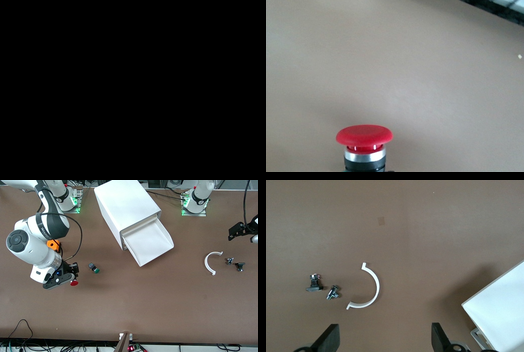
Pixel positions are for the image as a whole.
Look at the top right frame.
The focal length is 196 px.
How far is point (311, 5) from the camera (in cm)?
43.9
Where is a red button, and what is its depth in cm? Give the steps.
Location: (364, 135)
Edges: (336, 137), (392, 137)
Size in pixels = 392 - 336 = 56 px
Actual size ≈ 4.0 cm
Distance = focal length × actual size / size in pixels = 196 × 4.0 / 56 = 14.0 cm
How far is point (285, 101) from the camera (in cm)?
45.1
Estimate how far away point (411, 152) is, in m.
0.43
